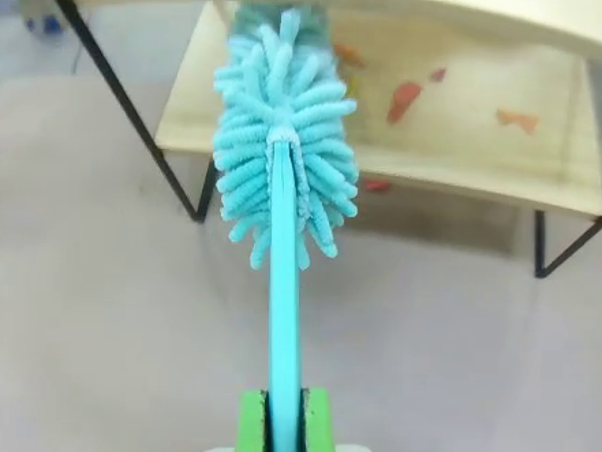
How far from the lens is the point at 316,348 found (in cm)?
50.0

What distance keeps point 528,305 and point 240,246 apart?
1.082 feet

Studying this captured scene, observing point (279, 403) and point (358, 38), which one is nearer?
point (279, 403)

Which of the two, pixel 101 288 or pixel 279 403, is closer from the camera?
pixel 279 403

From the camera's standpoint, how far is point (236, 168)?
20.9 centimetres

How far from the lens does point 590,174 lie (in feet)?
1.255

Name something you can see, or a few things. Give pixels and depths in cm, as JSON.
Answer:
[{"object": "duster", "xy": [284, 168], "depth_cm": 19.4}, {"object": "shelf", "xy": [463, 165], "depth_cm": 38.9}]

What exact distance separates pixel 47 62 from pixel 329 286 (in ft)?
6.204

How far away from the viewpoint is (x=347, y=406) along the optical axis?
18.71 inches

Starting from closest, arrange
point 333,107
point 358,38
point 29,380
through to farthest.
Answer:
1. point 333,107
2. point 358,38
3. point 29,380

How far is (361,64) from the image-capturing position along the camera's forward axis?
43.5 centimetres

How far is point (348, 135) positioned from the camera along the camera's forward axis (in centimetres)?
40.5

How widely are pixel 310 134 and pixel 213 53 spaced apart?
286 mm

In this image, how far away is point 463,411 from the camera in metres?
0.467

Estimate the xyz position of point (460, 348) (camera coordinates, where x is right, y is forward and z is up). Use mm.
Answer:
(170, 492, -126)

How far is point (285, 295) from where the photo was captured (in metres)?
0.160

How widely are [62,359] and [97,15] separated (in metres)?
1.898

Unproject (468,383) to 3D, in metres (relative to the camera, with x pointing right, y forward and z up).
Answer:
(0.178, 0.478, -0.159)
